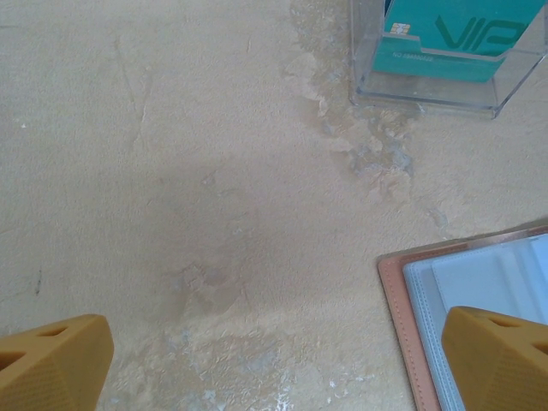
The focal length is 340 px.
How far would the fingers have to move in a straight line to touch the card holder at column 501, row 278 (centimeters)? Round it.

~16 cm

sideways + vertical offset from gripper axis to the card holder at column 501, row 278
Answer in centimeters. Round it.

right 13 cm / down 5 cm

